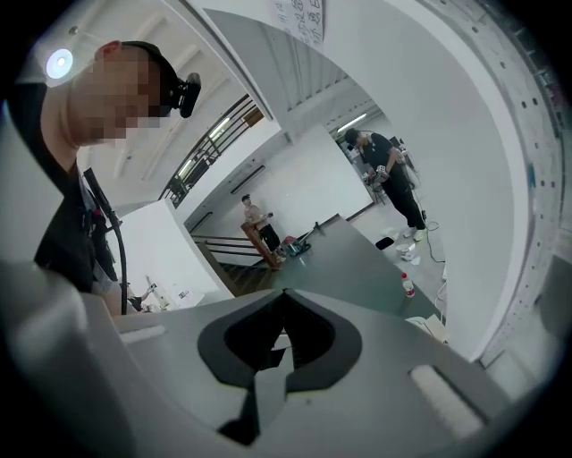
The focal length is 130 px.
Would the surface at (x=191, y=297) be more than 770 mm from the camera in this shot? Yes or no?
Yes
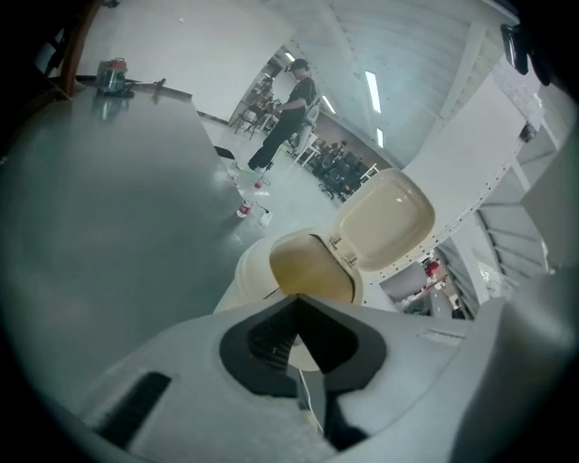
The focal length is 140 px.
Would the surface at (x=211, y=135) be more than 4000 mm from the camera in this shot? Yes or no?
No
